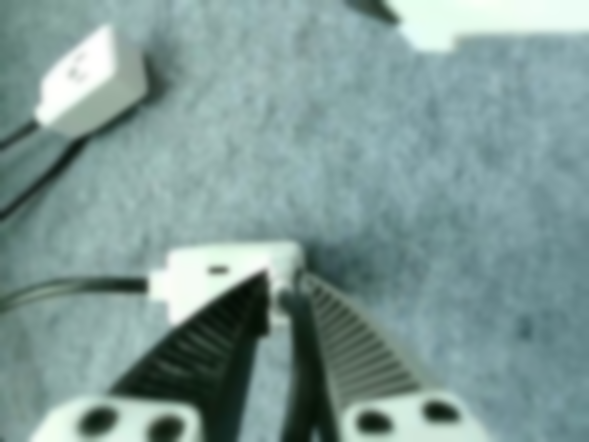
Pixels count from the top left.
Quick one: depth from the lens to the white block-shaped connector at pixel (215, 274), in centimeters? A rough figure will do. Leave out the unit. 18
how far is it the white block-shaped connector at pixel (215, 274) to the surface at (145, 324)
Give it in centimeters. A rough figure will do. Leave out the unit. 9
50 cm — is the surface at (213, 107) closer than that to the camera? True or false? true
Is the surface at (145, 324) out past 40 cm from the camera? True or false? false
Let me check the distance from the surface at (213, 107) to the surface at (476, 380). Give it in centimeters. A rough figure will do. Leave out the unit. 19
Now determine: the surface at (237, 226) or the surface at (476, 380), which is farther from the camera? surface at (237, 226)
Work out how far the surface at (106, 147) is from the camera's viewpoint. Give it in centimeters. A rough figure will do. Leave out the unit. 27
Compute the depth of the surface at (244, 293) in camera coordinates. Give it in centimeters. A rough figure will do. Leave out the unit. 12
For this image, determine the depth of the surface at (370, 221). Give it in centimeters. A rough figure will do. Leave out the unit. 19
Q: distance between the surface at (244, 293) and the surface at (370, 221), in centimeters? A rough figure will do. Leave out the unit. 9
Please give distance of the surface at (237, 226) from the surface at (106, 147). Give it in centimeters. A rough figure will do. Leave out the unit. 11
